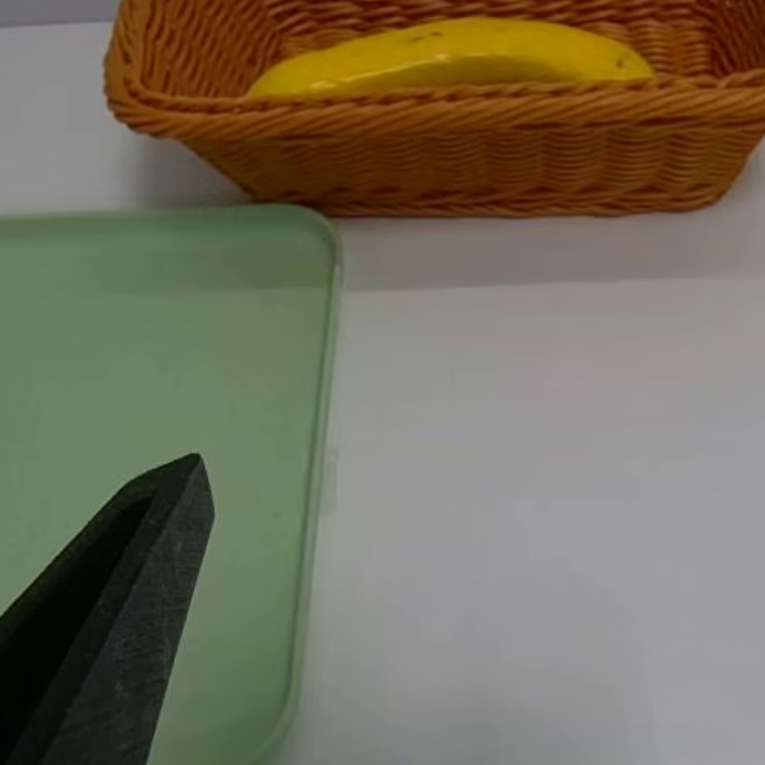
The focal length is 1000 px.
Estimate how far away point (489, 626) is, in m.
0.366
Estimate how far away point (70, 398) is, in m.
0.424
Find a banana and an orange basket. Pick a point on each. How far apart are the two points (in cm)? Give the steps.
Banana: at (465, 50), depth ≈ 44.7 cm
Orange basket: at (518, 147), depth ≈ 41.1 cm
Gap in the image plane ≈ 6.3 cm
Depth gap = 44.7 - 41.1 = 3.6 cm
Total distance = √(gap in the image plane² + depth gap²) = √(6.3² + 3.6²) = 7.3 cm
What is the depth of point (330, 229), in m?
0.452
